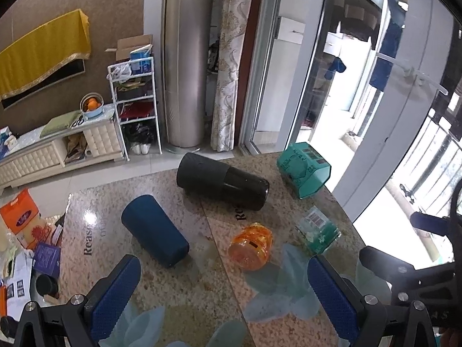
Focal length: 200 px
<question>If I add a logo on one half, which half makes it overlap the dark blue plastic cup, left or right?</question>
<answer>Left.</answer>
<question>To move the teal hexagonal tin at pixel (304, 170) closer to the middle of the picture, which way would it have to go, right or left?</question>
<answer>Left.</answer>
